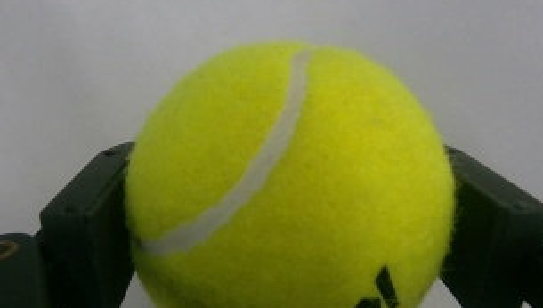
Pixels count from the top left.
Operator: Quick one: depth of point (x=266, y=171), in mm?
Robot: 65 mm
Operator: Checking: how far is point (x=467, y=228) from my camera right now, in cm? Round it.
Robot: 9 cm
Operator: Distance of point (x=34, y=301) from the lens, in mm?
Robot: 56 mm
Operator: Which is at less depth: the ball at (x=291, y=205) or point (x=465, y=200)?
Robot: the ball at (x=291, y=205)
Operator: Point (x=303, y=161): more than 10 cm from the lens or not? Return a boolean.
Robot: false
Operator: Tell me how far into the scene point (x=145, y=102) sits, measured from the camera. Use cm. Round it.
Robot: 15 cm
